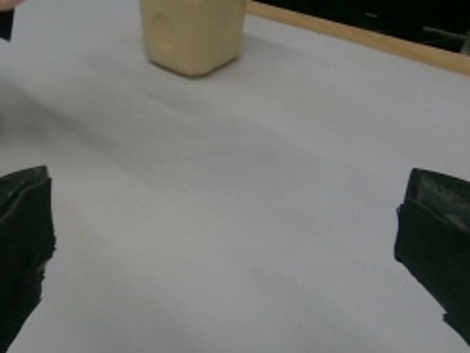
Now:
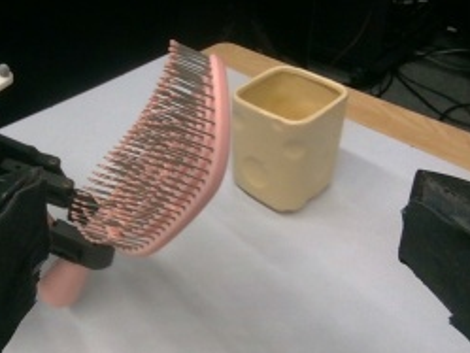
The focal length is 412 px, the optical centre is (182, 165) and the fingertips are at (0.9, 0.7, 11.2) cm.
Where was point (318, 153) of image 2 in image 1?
[223, 6]
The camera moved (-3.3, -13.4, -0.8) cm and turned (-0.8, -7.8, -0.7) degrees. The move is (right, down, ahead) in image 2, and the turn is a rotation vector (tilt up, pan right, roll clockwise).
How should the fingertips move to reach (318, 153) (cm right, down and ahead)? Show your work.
Match in image 1: (223, 6)
Lens distortion: small
Without the rotation = (223, 6) rotated by (0.8, 7.8, 0.7) degrees = (283, -4)
Shift in y = -4 - 153 = -157 px
Pixels from centre = -4 - 165 = -169 px
Depth = (focal length * move down - pixels from centre * move ahead) / shift = (412 * (-13.4) - (-169) * (-0.8)) / (-157) = (-5520.8 - 135.2) / (-157) = -5656 / (-157) = 36.0 cm
Right of the camera = (x - centre x) * depth / focal length = (318 - 182) * 36.0 / 412 = 11.9 cm
Down from the camera = (y - centre y) * depth / focal length = (153 - 165) * 36.0 / 412 = -1.0 cm
Offset = (right, down, depth) - fingertips = (11.9, -1.0, 36.0) - (0.9, 0.7, 11.2) = (11.0, -1.7, 24.8) cm
Would closing now pinch that exact spot? no
